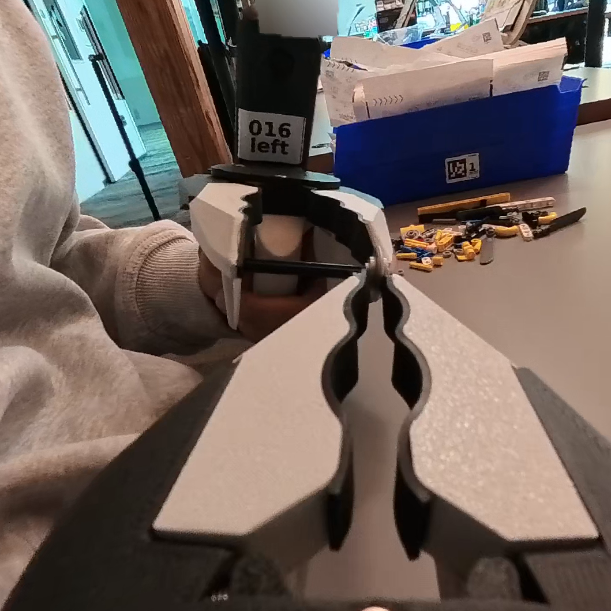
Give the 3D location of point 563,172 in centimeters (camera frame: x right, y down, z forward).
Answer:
(31.9, -16.3, 52.7)

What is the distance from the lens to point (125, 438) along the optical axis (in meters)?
0.211

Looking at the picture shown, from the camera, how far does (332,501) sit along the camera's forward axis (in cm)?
6.9

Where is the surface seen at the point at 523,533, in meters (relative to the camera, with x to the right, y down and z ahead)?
(0.030, 0.032, 0.059)

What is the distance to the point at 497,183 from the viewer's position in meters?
0.540

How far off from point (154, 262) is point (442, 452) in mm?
307

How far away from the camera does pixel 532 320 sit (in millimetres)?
294

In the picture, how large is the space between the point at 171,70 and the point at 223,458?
6.397 ft

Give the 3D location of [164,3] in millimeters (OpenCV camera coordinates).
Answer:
(-439, -1000, 1672)

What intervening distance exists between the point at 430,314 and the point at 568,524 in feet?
0.187

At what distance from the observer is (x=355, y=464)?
9.09 inches

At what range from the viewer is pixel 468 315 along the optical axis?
1.049 ft

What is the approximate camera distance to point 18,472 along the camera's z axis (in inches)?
7.26

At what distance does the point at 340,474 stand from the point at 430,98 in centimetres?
51.8

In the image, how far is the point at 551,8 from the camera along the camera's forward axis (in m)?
4.188

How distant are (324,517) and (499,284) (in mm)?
319

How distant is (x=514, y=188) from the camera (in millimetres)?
523
